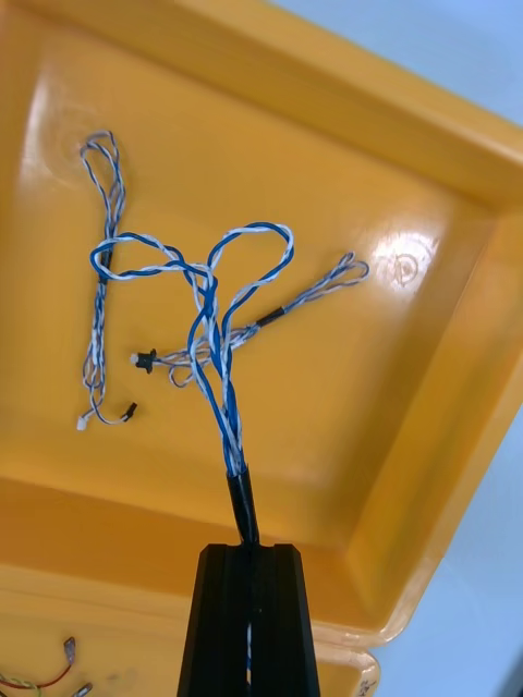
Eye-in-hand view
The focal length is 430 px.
Question: Give me the range from the camera to pixel x=386, y=170.
Answer: 260 millimeters.

Question: What's the depth of pixel x=507, y=402 in this frame?
Answer: 243 millimeters.

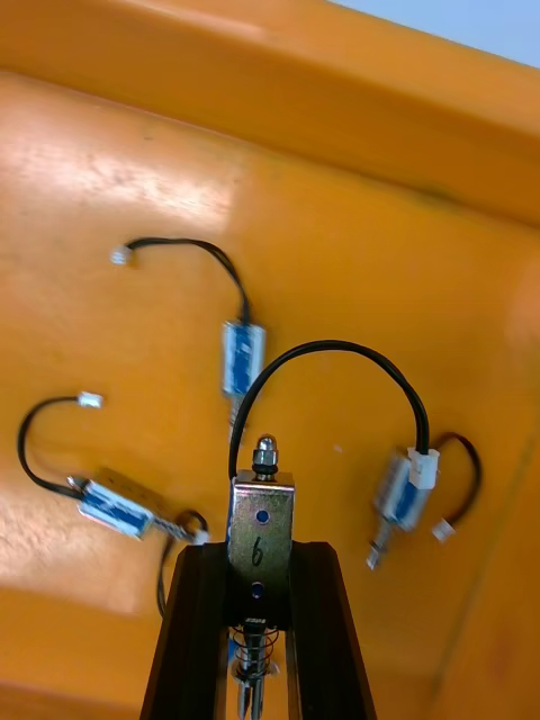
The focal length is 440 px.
Question: Give me the range from the camera to pixel x=384, y=548.
Answer: 191 millimeters.

Question: What's the depth of pixel x=74, y=144 in this frame?
Answer: 174 millimeters.

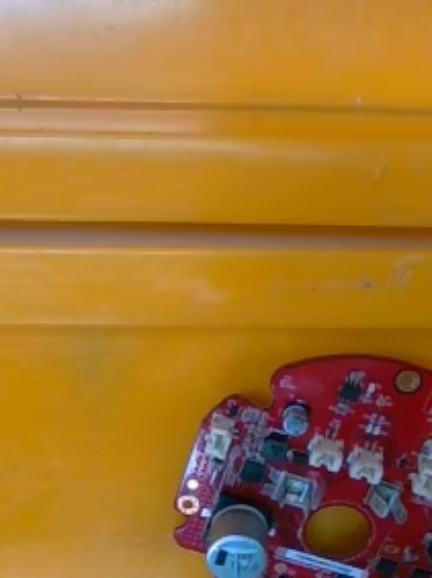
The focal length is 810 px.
Question: Give me the range from the camera to pixel x=93, y=80.
Answer: 205 millimeters.

Question: What's the depth of pixel x=158, y=162 in this frame?
Answer: 144 millimeters.

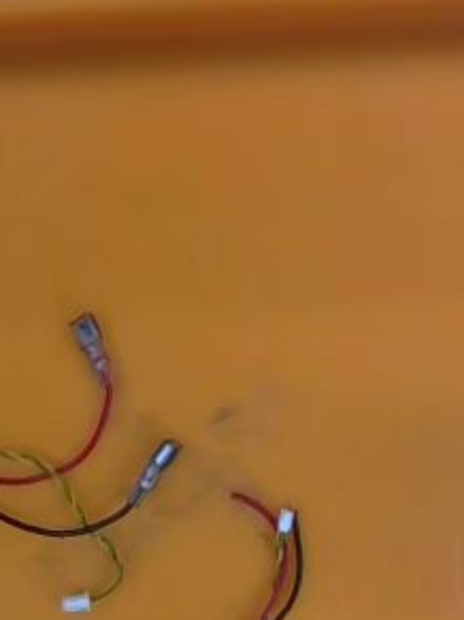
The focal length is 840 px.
Question: Give me the range from the camera to pixel x=292, y=162.
Answer: 233 millimeters.

Question: What's the depth of pixel x=154, y=614 in this frame?
Answer: 272 millimeters.

